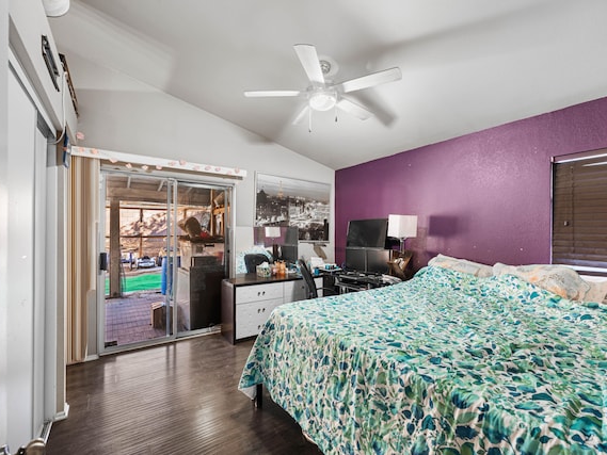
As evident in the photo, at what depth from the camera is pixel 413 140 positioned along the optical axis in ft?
11.5

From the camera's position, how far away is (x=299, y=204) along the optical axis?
15.1ft

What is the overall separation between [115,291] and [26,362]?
6.32 ft

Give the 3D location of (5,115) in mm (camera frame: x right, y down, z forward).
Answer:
(-652, -246, 646)

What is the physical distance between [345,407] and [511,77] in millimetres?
2677

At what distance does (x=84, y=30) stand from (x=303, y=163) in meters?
2.92

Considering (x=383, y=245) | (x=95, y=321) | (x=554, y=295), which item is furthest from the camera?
(x=383, y=245)

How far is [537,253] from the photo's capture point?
8.69 ft

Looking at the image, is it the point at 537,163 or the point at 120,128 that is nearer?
the point at 537,163

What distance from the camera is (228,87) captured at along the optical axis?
320 centimetres

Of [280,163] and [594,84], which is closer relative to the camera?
[594,84]

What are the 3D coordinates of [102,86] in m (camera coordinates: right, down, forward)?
(-2.20, -1.55, 3.22)

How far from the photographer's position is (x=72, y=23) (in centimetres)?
272

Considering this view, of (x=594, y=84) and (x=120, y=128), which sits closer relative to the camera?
(x=594, y=84)

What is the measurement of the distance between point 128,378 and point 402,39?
3.59 m

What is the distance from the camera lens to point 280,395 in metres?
1.95

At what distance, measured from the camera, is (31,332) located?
62.9 inches

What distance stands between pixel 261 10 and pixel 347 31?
642 millimetres

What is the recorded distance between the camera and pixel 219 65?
9.42 feet

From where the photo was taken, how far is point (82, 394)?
2.35 metres

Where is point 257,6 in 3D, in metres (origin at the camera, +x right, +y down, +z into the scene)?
(-0.33, -1.60, 2.10)

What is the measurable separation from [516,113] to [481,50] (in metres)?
0.96

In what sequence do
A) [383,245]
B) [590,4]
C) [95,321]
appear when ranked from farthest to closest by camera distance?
[383,245]
[95,321]
[590,4]
